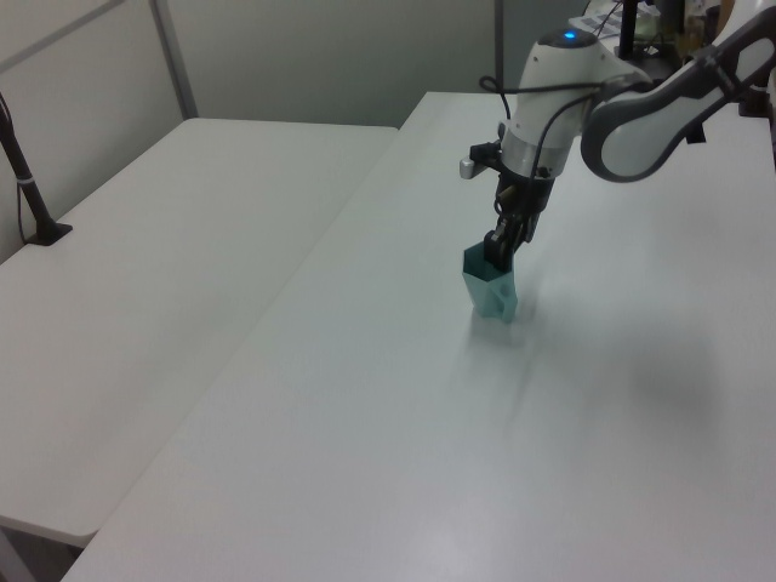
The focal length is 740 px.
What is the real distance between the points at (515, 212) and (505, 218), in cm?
1.7
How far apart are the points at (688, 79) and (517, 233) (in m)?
0.324
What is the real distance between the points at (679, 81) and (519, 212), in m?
0.289
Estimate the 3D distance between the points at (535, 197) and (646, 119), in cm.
20.7
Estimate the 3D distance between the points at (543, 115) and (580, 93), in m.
0.050
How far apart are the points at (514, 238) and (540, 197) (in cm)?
8.2
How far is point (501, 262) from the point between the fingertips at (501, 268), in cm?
2.5
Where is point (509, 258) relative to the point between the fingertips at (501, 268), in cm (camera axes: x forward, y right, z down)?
-2.6, 0.9, -1.4
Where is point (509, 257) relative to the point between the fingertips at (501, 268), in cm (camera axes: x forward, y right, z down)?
-2.8, 0.8, -1.5
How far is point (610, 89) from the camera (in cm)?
89.1
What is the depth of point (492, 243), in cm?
105.4
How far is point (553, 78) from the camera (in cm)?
89.6
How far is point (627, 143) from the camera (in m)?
0.840
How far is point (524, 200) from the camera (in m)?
1.008
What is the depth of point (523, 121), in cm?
94.9
